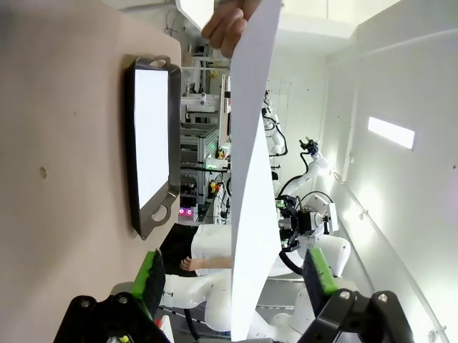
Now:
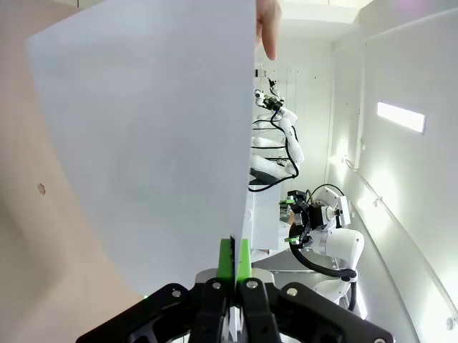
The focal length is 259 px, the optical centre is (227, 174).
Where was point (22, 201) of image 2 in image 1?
[25, 183]
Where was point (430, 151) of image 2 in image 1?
[418, 168]
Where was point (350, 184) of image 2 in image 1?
[336, 196]
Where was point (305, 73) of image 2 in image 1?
[298, 84]
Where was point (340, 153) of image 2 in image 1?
[329, 165]
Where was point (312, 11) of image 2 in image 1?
[310, 23]
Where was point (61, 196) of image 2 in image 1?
[62, 183]
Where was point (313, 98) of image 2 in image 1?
[304, 110]
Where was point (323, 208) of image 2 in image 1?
[311, 214]
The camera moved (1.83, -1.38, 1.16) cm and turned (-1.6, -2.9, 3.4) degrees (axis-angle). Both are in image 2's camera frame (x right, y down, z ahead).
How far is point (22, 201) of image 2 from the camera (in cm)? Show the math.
Same point in image 1: (25, 183)
Lens distortion: too large to triangulate
Depth: about 22.9 cm
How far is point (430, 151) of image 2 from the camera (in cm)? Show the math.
Same point in image 1: (418, 168)
Lens distortion: too large to triangulate
Depth: about 190.8 cm
